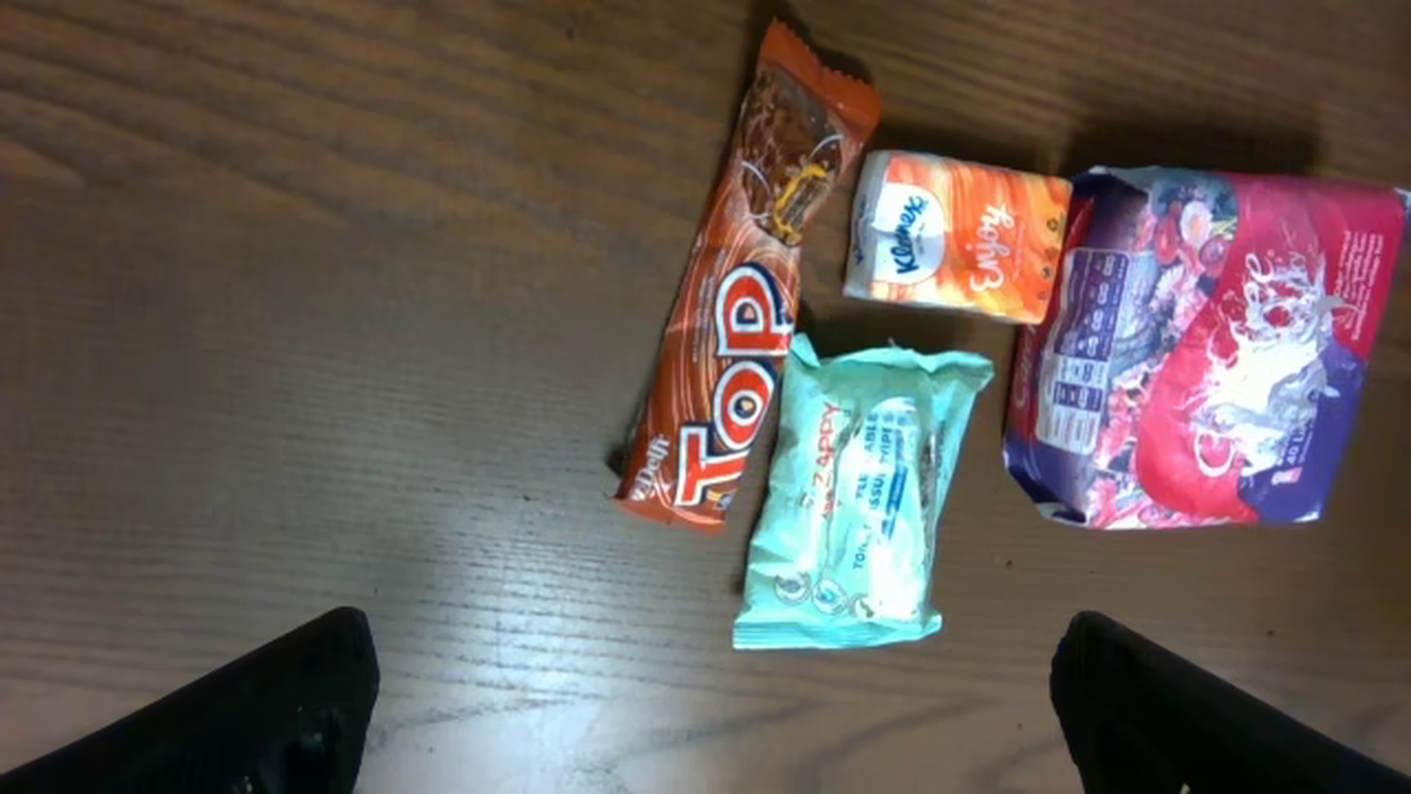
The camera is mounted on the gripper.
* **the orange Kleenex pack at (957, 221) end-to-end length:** 7.4 cm
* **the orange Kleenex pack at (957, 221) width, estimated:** 4.8 cm
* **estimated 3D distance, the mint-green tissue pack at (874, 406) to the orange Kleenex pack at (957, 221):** 7.0 cm
